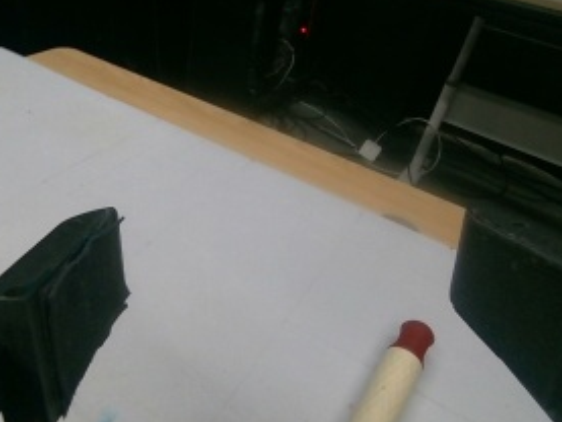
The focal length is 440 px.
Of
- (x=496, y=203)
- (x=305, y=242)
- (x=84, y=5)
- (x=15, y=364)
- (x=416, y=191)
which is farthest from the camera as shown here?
(x=496, y=203)

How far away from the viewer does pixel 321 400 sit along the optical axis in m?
0.256

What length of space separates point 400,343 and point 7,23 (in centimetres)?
142.7

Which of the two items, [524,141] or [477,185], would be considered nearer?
[524,141]

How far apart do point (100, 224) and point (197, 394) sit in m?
0.191

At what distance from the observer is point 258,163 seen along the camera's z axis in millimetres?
436

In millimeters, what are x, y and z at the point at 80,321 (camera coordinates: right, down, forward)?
(-35, 19, 73)

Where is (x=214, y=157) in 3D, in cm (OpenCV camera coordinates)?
(-6.7, -5.3, 43.3)

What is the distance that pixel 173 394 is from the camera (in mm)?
244

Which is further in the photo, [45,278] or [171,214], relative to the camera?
[171,214]

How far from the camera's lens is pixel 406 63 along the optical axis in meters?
1.642

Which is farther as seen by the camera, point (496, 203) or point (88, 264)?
point (496, 203)

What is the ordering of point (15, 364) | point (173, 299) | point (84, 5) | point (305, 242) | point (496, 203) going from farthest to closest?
point (496, 203) → point (84, 5) → point (305, 242) → point (173, 299) → point (15, 364)

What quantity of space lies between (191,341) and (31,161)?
0.789ft

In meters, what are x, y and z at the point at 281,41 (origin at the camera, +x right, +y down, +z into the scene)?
(-0.004, -0.705, 1.849)

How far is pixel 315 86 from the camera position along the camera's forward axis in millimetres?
2037

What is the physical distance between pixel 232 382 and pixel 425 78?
160.4cm

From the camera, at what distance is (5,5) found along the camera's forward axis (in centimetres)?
120.0

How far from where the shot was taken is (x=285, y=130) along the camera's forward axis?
1840 millimetres

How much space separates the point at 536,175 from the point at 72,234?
6.730ft

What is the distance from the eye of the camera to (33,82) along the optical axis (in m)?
0.495

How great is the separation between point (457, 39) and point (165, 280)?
1478mm

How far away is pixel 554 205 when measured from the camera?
1.743m
